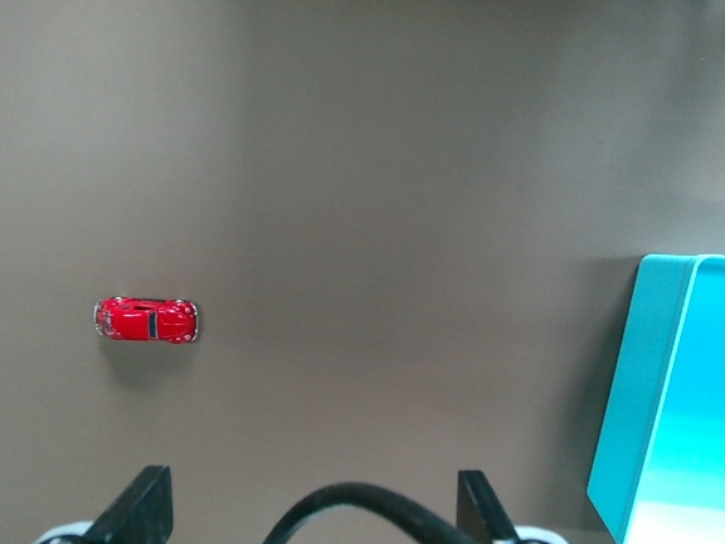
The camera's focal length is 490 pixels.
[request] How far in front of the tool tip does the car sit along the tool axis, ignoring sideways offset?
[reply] approx. 31.5cm
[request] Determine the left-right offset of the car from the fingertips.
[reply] 19.3cm to the left
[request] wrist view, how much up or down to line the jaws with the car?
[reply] 0.7cm up
